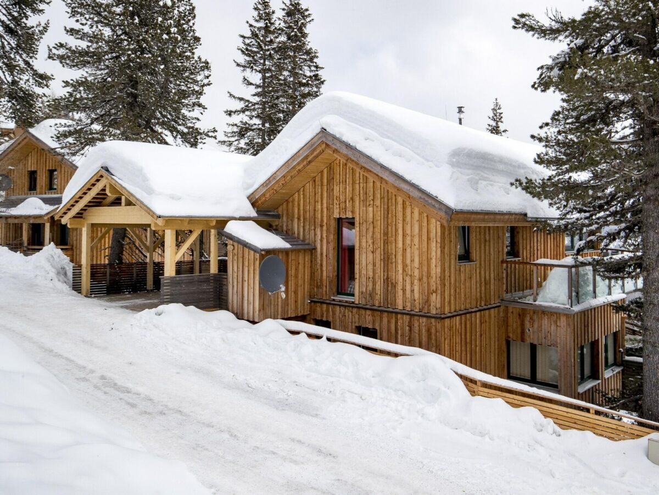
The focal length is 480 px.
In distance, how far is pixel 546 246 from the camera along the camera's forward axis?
15391 mm

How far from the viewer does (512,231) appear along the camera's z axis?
14492mm

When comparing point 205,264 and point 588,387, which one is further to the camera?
point 205,264

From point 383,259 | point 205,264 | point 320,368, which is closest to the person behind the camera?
point 320,368

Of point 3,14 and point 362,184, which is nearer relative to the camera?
point 362,184

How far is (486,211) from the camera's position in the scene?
1103 centimetres

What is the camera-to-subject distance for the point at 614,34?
30.2 feet

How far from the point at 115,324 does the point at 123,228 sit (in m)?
11.2

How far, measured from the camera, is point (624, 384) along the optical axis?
15.0 m

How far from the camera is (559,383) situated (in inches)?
482

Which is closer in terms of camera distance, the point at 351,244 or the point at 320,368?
the point at 320,368

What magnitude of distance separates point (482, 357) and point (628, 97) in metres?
6.73

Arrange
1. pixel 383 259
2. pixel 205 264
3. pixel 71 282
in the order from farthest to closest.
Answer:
pixel 205 264
pixel 71 282
pixel 383 259

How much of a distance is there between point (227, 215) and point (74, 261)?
16337mm

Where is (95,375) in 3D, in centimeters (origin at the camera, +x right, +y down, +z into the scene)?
(-404, 221, 830)

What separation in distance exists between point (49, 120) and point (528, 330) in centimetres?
2905

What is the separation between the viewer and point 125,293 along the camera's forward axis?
59.2 ft

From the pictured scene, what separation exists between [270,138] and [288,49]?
583cm

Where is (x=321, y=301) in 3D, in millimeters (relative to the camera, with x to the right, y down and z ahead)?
(-219, 1470, 13188)

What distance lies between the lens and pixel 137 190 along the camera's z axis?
510 inches

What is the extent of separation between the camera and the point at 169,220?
12.6m

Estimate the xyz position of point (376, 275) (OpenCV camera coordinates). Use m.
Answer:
(1.18, 0.70, 12.09)

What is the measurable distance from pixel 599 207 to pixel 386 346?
19.3ft
